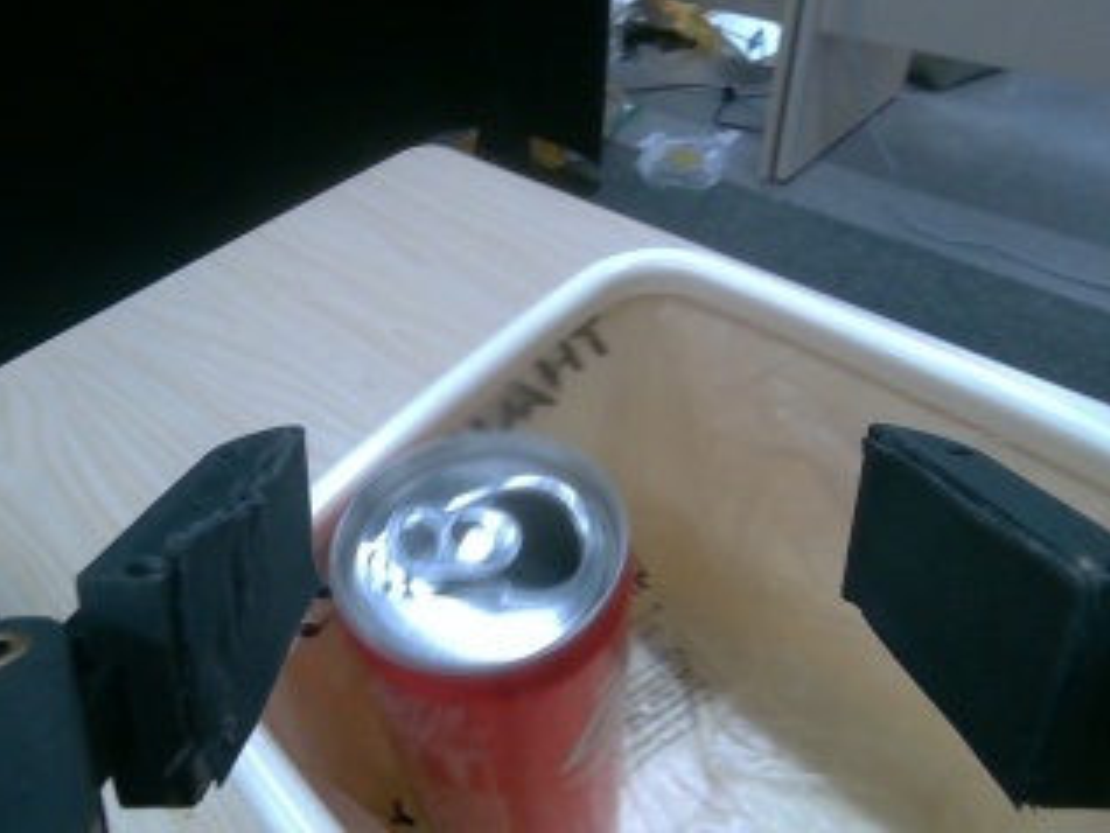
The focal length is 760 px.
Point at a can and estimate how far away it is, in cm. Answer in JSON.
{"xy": [481, 530], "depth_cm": 13.8}
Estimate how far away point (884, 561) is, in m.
0.090
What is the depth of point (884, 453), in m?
0.090
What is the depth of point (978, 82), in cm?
191.5
